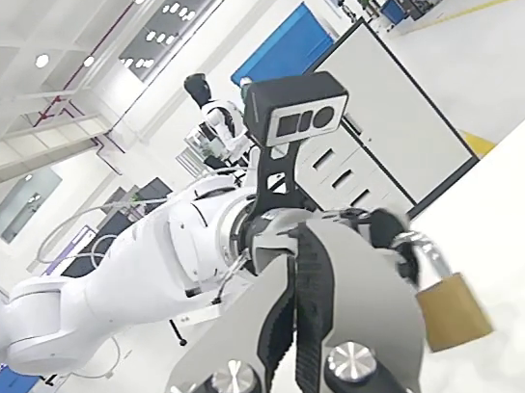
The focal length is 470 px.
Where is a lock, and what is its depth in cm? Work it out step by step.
Position in the image: (454, 317)
Edges: (424, 235), (463, 343)
Size in pixels = sqrt((463 - 424)**2 + (343 - 235)**2) = 115 px
True size ~ 5.9 cm
Distance from the camera = focal length * true size / size in pixels = 470 * 5.9 / 115 = 24.1 cm
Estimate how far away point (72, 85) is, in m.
6.051
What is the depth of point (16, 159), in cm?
556.2
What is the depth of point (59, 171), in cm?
578.3
